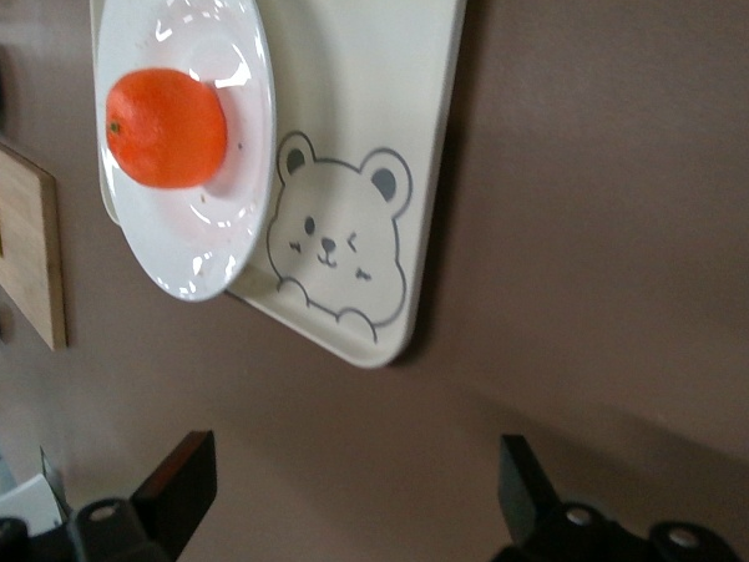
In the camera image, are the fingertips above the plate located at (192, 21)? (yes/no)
No.
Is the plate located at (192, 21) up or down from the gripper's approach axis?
Go up.
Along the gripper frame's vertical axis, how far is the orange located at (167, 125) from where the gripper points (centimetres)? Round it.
Move the gripper 13 cm up.
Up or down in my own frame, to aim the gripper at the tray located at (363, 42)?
You'd move up.
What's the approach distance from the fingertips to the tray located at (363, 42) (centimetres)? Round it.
Close to 9 cm.
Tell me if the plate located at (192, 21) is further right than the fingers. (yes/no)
no
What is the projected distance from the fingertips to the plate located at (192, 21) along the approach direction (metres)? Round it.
0.19 m ahead.
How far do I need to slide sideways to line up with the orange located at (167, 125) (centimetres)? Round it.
Roughly 12 cm to the left.
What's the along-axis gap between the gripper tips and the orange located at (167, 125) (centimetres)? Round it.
Approximately 14 cm.
